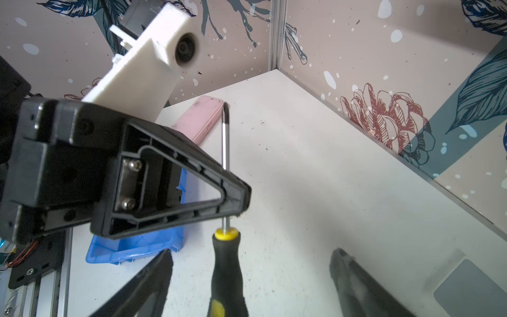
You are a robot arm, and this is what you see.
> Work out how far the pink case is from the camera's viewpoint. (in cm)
50.8
